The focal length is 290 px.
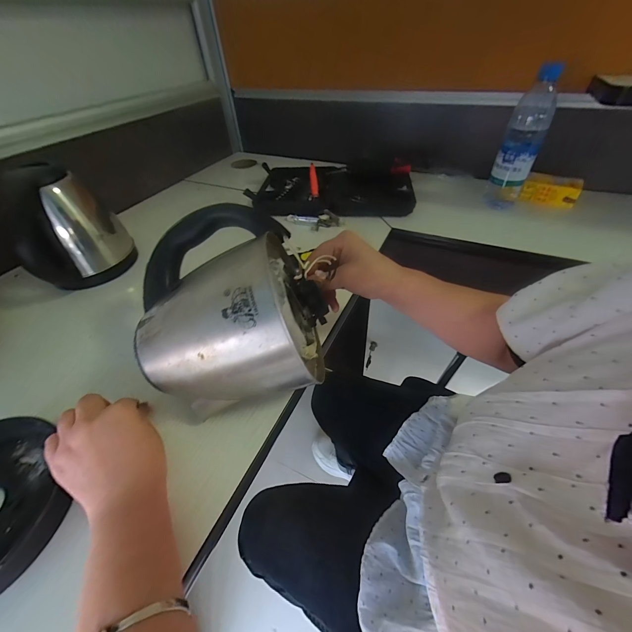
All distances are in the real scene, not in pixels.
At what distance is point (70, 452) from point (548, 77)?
762 mm

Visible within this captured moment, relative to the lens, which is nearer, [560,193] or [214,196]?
[560,193]

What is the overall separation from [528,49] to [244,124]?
71.8 cm

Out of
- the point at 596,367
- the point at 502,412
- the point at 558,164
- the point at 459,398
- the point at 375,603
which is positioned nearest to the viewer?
the point at 596,367

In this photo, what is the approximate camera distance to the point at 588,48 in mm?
519

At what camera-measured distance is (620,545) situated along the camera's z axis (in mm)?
150

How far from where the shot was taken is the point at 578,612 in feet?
0.430

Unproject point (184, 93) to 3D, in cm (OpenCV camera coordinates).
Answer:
(-34.1, -57.3, 75.1)

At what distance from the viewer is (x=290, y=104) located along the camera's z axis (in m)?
0.778

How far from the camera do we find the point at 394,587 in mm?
361

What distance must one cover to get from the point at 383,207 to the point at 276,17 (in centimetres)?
51.0

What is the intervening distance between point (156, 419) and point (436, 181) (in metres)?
0.749

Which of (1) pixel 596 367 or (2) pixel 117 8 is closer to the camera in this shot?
(1) pixel 596 367

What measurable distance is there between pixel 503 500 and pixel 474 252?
1.445 ft

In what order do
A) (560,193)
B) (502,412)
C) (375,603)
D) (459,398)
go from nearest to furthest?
(502,412) < (375,603) < (459,398) < (560,193)

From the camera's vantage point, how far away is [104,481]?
0.220 meters

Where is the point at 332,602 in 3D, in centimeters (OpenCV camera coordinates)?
(2.2, 38.6, 39.2)

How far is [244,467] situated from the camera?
0.282 m

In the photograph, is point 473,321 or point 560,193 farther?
point 560,193

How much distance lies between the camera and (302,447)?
993 mm

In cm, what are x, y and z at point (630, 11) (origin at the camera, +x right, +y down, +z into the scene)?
(51.9, -50.2, 48.0)

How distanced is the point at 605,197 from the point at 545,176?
5.26 inches

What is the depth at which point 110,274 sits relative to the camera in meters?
0.506
